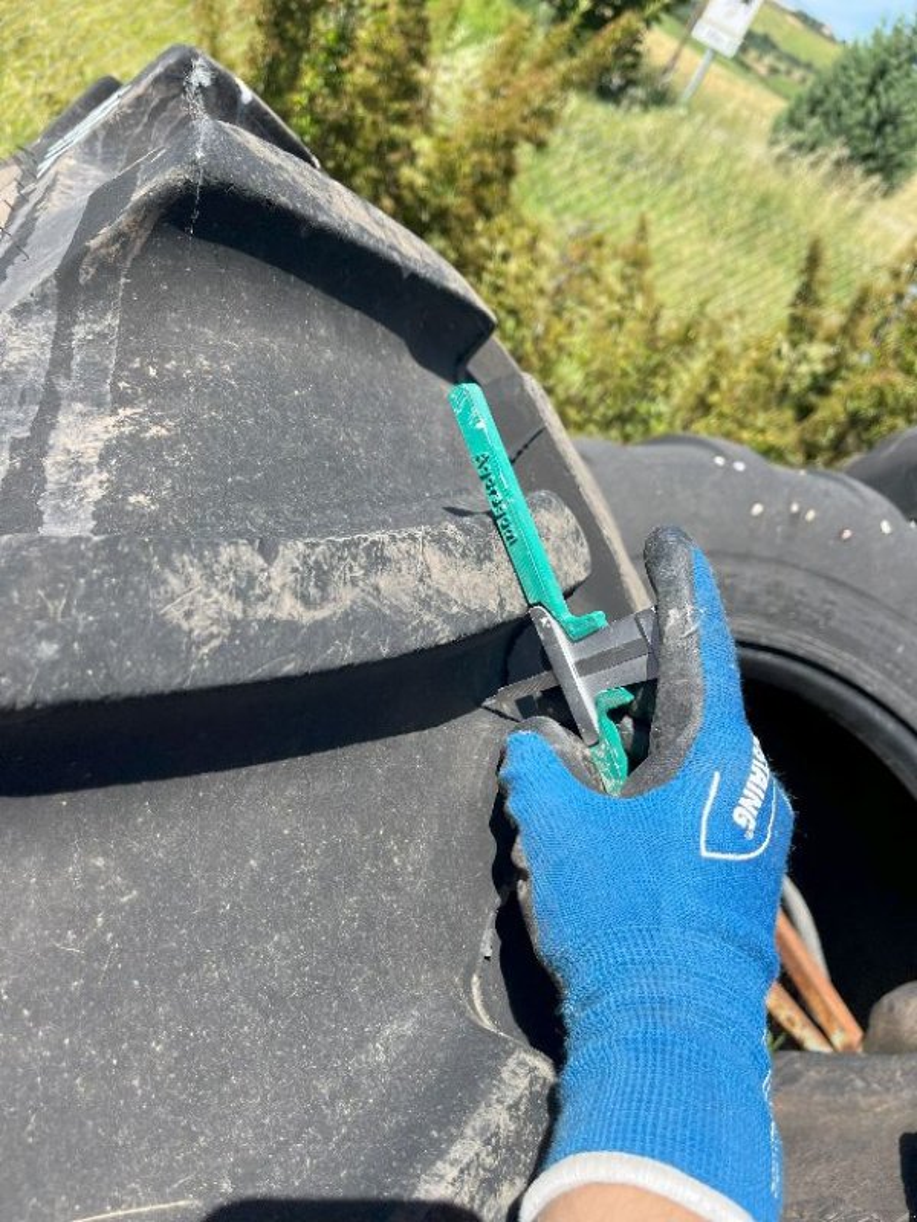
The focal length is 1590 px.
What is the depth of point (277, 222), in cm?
55.6
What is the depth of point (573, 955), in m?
0.542
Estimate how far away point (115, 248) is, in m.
0.524
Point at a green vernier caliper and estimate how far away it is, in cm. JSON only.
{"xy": [557, 627], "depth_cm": 57.3}
